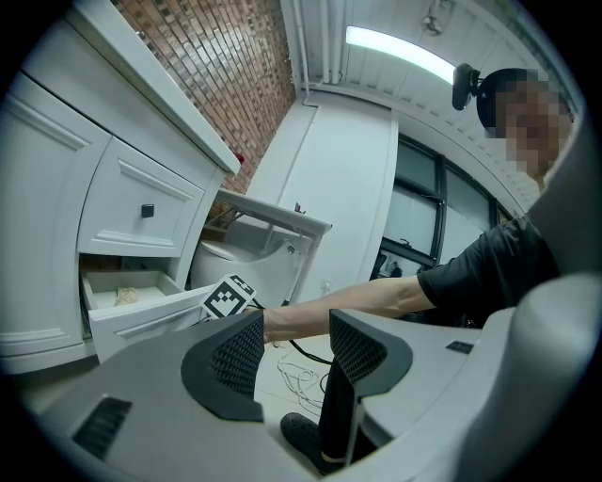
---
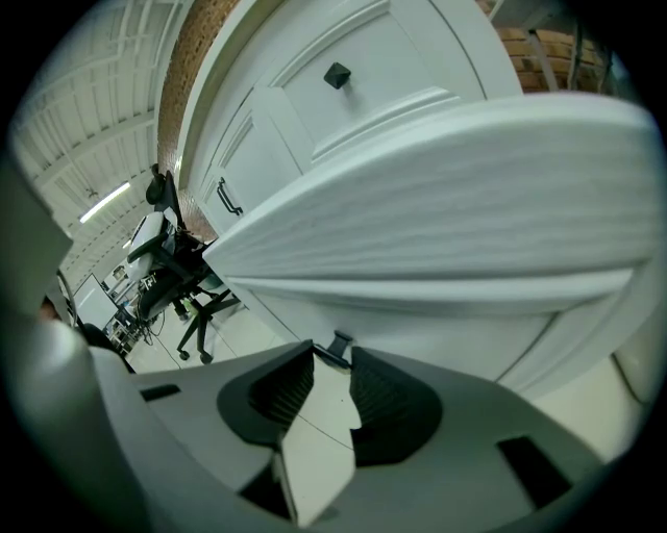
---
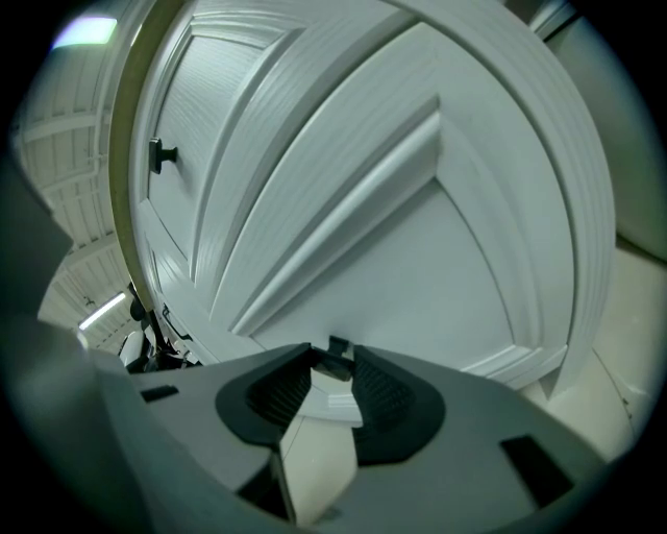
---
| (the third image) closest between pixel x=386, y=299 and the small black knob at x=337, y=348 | pixel x=386, y=299 |
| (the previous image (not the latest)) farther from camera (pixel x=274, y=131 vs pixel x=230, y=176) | pixel x=230, y=176 |
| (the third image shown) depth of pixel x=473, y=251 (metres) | 0.06 |
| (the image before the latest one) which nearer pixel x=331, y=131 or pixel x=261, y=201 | pixel x=331, y=131 |
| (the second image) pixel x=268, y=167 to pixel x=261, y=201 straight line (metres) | 0.10 |
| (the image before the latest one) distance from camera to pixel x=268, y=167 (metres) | 0.28 |
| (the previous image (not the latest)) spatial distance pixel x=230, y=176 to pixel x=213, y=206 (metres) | 0.25 |
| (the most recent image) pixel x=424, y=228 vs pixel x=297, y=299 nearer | pixel x=424, y=228 |
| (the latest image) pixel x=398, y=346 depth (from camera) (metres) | 0.10 |
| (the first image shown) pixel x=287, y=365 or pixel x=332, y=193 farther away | pixel x=332, y=193 |
